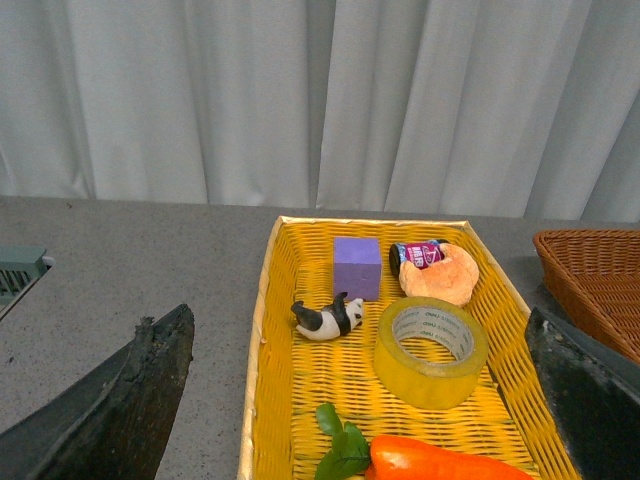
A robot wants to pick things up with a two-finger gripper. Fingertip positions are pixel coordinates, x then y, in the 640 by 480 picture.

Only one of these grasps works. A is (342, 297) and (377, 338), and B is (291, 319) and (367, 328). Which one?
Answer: B

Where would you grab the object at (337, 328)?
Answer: [[313, 306], [345, 347]]

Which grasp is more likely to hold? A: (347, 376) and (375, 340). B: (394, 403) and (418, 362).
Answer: B

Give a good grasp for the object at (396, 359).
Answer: [[446, 361], [480, 403]]

